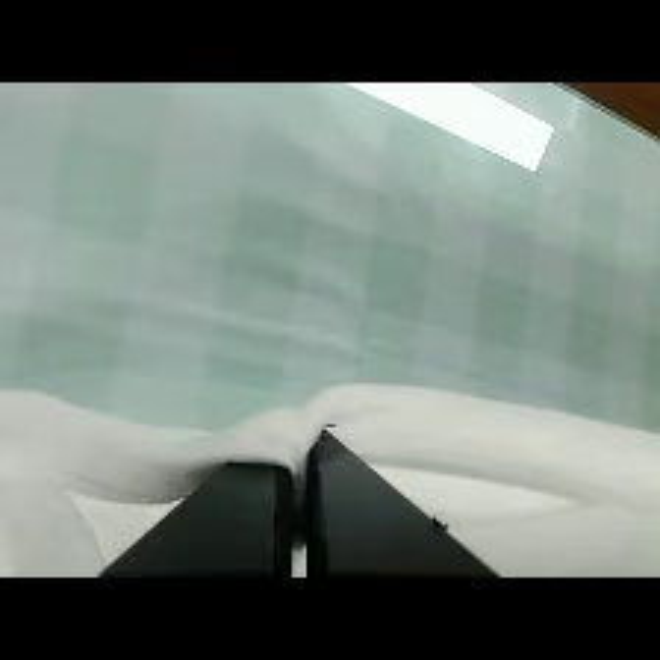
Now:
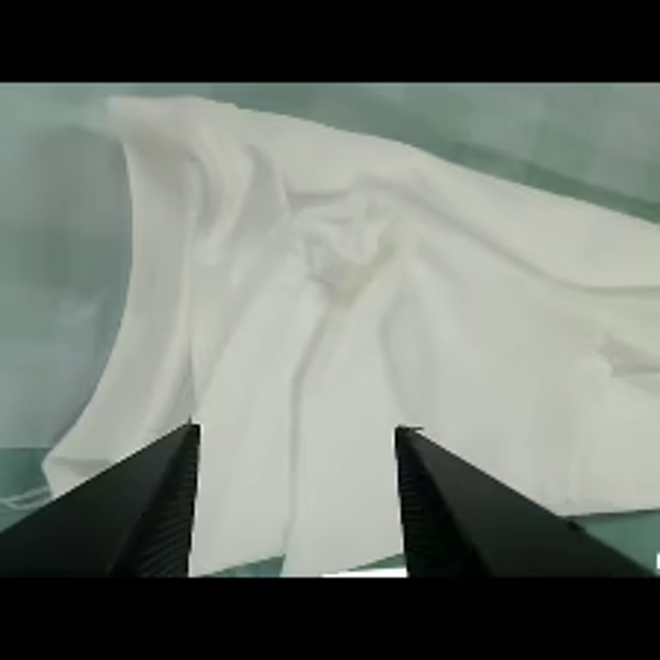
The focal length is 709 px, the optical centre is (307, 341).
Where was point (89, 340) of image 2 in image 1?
out of view
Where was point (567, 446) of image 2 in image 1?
out of view
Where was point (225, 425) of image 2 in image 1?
out of view
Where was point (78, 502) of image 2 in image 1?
on the gripper
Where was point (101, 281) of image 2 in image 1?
out of view
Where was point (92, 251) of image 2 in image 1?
out of view
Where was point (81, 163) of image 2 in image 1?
out of view
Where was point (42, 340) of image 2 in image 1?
out of view
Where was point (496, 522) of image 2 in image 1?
on the gripper
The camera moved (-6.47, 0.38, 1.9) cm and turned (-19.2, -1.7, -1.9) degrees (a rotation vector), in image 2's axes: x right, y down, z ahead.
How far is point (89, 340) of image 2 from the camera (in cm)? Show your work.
Match in image 1: out of view, so can't triangulate
Depth ≈ 25.0 cm
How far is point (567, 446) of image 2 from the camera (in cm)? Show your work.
Match in image 1: out of view, so can't triangulate
Depth ≈ 40.6 cm
